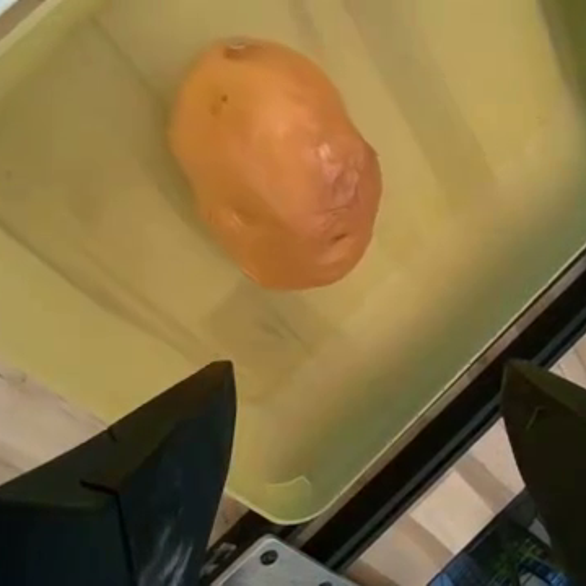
**What is the longest measurement of the orange at (275,160)?**
I'd say 8.5 centimeters.

**How wide does the hand have to open to take the orange at (275,160)?**
Roughly 5.7 centimeters.

**How far does the orange at (275,160) lie from the point of view of this shot?**
That's 15.6 centimeters.

